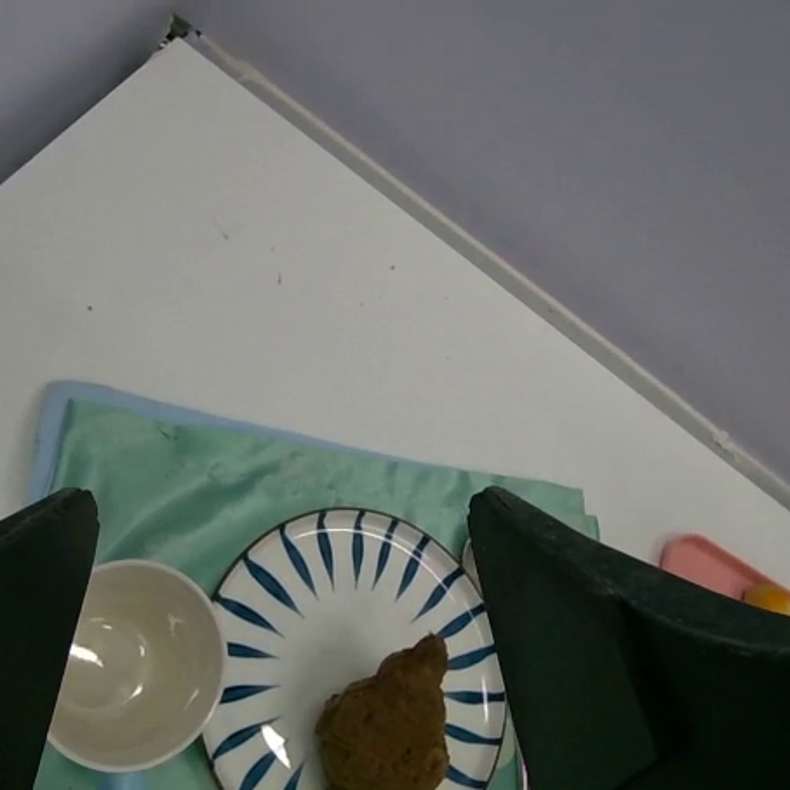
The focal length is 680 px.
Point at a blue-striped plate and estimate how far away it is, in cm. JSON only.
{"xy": [341, 587], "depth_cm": 41.8}
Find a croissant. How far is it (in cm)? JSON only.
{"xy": [380, 729], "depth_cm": 34.2}
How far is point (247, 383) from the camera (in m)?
0.452
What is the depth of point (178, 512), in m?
0.395
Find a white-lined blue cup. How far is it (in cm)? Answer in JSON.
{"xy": [143, 670], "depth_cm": 33.6}
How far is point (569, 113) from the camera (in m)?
0.490
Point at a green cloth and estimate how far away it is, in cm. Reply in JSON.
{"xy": [187, 495], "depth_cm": 40.0}
